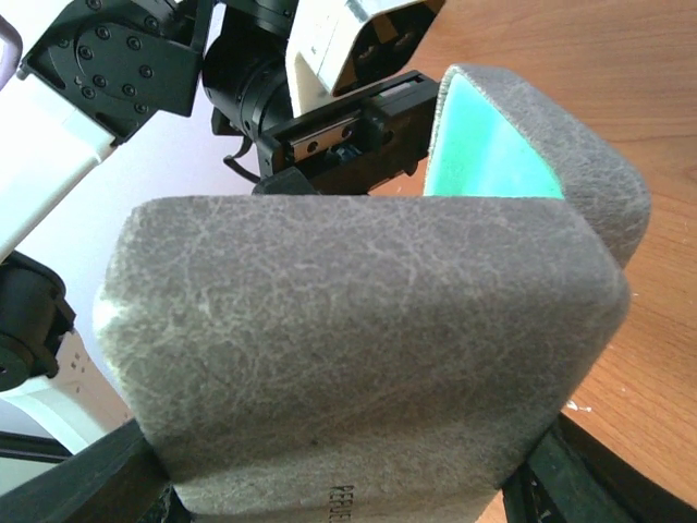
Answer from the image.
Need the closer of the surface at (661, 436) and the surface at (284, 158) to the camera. surface at (284, 158)
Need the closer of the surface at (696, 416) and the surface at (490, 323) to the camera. surface at (490, 323)
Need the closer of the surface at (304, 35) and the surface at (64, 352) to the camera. surface at (304, 35)
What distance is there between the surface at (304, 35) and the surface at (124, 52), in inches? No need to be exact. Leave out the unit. 4
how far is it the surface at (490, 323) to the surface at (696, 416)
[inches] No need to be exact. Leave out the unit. 10
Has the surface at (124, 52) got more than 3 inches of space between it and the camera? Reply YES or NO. YES
